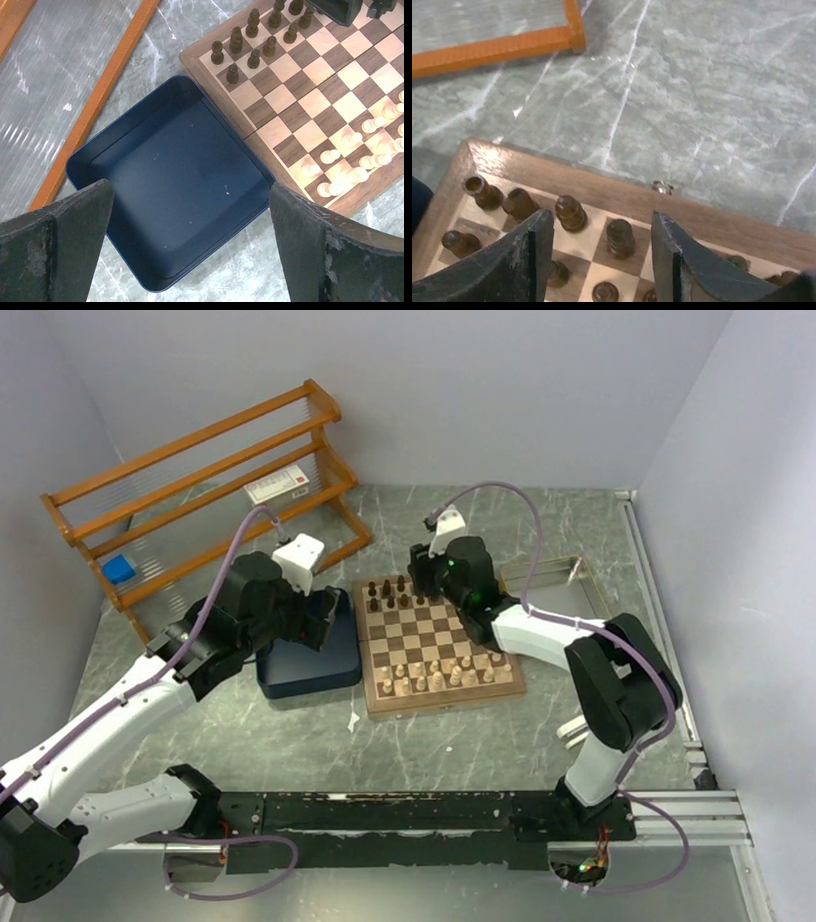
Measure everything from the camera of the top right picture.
Prompt: Check if the board at column 588, row 178 is closer to camera than point column 669, row 105. (yes/no)
Response: yes

Prompt: Point column 561, row 120 or point column 414, row 218, farther from camera? Reply in plain English.
Response: point column 561, row 120

Prompt: Between point column 414, row 218 and point column 645, row 129, what's the distance? No need to be exact. Reply in plain English.
Response: 7 inches

Prompt: Can you estimate how far point column 511, row 197 is from the board at column 588, row 178? No need to be exact. Reply in plain English.
Response: Around 2 inches, point to point.

Prompt: Judging by depth only, is point column 511, row 197 nearer to the viewer than point column 800, row 144? (yes/no)
Response: yes

Prompt: Straight-line distance, point column 800, row 144 to point column 441, row 202? No need to be exact. Reply in plain English.
Response: I get 10 inches.

Prompt: From the camera's point of view, is point column 441, row 202 or point column 645, row 129 farther away? Reply in plain English.
Response: Farther: point column 645, row 129

